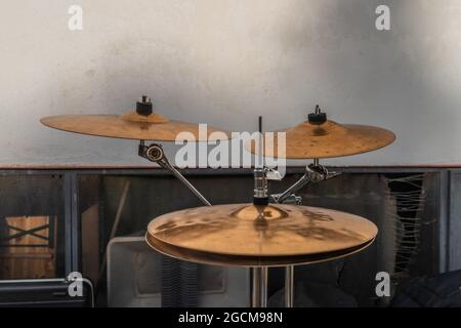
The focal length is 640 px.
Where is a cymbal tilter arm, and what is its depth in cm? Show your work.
Pixel: (164, 163)
Endpoints: (140, 141), (210, 205)
Span in the image = sqrt((210 - 140)^2 + (205 - 141)^2) = 95 px
Actual span ≈ 18.0 cm
Distance = focal length * actual span / span in the image = 640 * 18.0 / 95 = 121.3 cm
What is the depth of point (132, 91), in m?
1.551
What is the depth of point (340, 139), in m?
1.230
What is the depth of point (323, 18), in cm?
157.8
